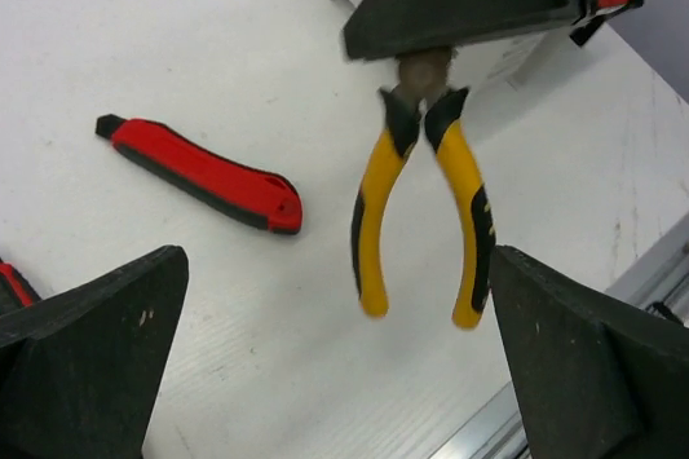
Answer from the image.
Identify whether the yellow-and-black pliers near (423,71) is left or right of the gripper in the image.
Pretty sure it's right.
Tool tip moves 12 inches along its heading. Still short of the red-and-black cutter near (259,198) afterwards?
Nope
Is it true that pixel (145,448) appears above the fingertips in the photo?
Nope.
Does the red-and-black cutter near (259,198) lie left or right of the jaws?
For the red-and-black cutter near (259,198), it's left.
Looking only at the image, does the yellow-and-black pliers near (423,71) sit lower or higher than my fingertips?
In the image, the yellow-and-black pliers near (423,71) appears higher than the fingertips.
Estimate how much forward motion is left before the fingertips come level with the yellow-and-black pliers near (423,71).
Roughly 7.1 centimetres.
